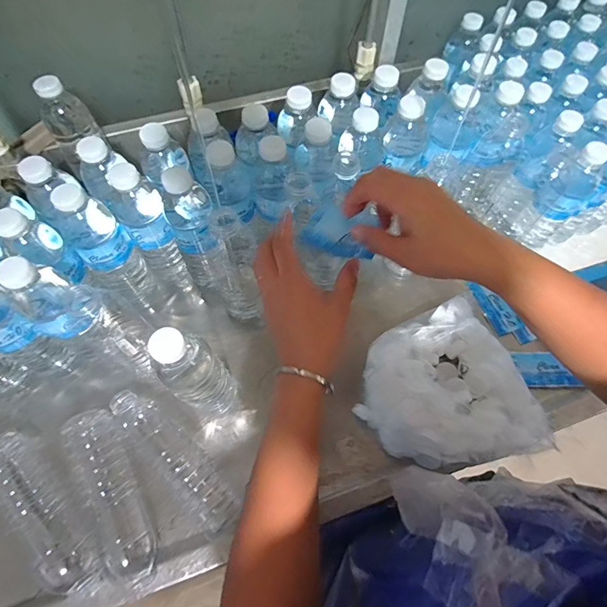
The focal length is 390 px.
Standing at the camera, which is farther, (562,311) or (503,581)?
(562,311)

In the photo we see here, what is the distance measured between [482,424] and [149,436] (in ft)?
1.308

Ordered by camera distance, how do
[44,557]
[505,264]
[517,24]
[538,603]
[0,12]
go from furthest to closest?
1. [517,24]
2. [0,12]
3. [44,557]
4. [505,264]
5. [538,603]

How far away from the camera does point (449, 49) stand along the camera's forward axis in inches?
27.74

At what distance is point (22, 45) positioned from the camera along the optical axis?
572mm

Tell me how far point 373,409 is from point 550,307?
242 mm

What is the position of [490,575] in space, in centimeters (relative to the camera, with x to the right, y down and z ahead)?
(10.3, 15.0, 21.6)

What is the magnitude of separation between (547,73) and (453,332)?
1.488ft

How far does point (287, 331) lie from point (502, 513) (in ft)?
0.700

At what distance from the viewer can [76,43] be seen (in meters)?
0.591

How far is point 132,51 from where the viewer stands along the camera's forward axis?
1.997 feet

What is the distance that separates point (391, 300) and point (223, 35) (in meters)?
0.495

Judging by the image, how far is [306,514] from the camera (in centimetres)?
32.0

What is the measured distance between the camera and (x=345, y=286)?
1.167 ft

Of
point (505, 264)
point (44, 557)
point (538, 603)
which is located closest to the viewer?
point (538, 603)

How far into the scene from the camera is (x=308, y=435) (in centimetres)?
32.6

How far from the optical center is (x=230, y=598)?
0.985ft

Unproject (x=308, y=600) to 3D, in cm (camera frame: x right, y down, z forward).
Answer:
(0.3, 21.9, 28.7)

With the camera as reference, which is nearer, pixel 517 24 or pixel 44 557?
pixel 44 557

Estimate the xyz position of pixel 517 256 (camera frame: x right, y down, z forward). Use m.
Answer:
(0.165, -0.036, 0.302)

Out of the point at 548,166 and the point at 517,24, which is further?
the point at 517,24

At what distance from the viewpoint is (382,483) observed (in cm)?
48.8

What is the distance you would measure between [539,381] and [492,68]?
1.417ft
